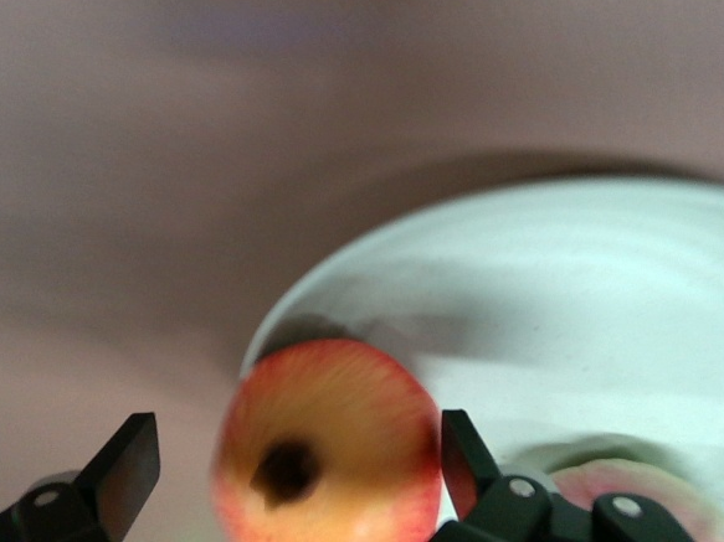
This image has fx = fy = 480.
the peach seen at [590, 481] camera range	169 millimeters
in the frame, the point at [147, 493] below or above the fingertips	Below
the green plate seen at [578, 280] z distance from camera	152 millimeters
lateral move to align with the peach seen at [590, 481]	Right: 103 millimeters
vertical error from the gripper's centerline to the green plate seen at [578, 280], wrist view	Up: 50 millimeters
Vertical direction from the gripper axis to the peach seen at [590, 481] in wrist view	Down
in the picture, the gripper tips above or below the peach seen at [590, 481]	Above
